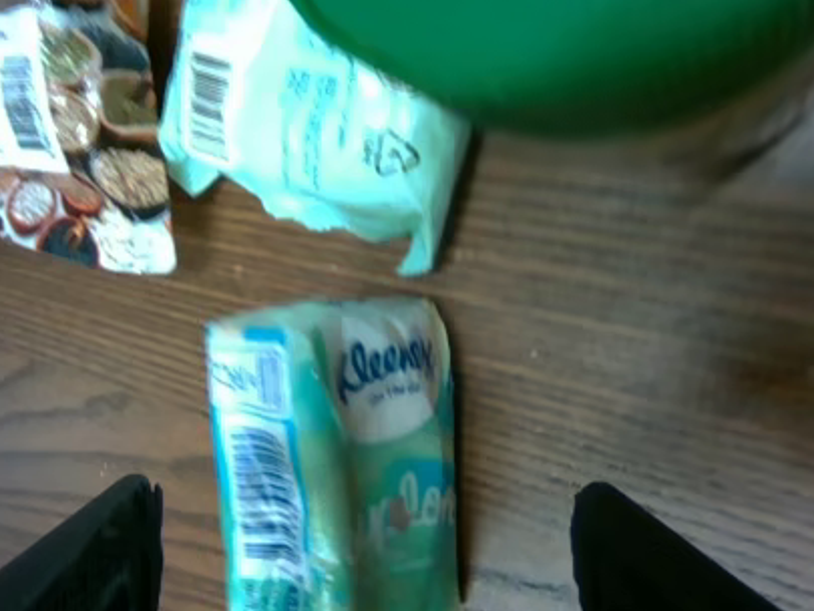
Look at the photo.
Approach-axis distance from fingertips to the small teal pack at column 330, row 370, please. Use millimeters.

~24 millimeters

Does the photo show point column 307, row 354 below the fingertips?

no

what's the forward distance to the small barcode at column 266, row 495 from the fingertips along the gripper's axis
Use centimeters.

~1.6 centimeters

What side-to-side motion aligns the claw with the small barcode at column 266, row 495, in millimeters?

21 millimeters to the left

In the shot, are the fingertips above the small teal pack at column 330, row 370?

no

